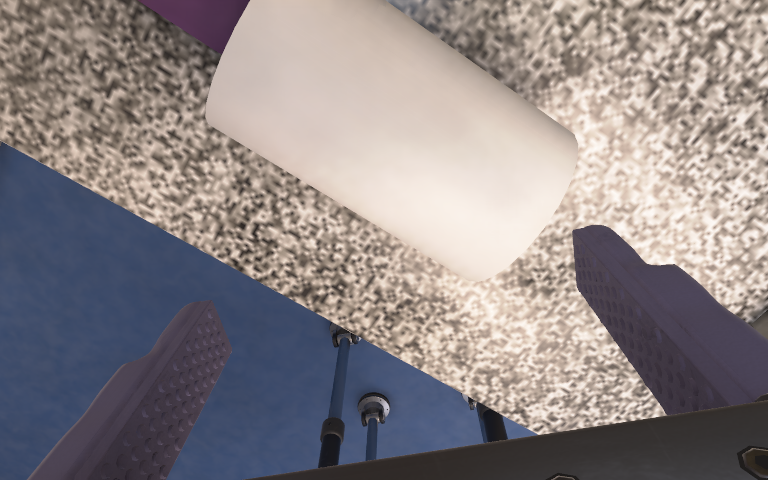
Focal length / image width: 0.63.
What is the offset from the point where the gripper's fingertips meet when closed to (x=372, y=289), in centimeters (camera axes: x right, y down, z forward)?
(-0.9, 1.3, 13.5)

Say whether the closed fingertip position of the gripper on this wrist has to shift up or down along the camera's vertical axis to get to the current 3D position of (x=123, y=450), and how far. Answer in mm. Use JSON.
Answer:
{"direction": "down", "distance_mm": 28}

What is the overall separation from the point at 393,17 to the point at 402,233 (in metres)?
0.082

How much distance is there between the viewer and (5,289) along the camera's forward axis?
4.418 ft

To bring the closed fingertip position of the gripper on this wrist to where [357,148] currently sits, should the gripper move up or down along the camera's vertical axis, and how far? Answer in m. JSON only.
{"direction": "up", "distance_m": 0.049}

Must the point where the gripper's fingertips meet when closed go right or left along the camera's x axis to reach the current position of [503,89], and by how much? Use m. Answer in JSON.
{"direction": "right", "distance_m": 0.045}

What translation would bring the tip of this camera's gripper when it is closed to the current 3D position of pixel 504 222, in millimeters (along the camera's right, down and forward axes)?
(43, -23, 33)

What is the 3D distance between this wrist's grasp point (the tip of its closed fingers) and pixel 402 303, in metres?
0.140

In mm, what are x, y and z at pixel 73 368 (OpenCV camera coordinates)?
(-919, 380, 1446)

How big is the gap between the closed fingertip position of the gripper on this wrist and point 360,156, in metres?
0.054

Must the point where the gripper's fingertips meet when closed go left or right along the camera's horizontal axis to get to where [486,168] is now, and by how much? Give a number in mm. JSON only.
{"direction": "right", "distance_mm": 35}

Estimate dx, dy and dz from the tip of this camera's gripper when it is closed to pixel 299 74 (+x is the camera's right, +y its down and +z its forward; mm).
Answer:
(-31, -73, 14)

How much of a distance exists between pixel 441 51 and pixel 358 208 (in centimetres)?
6.8

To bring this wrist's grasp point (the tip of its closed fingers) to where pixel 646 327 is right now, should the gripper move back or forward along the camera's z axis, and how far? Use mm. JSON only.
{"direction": "back", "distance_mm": 52}

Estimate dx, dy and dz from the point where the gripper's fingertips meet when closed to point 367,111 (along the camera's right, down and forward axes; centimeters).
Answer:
(-0.8, -6.1, 1.8)

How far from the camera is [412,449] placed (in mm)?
1537

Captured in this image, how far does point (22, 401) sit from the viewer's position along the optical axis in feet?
4.920

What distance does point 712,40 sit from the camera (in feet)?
0.758

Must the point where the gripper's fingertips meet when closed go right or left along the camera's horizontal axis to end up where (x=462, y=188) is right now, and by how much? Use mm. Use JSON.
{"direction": "right", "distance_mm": 27}

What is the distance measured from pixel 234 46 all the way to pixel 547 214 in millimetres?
126
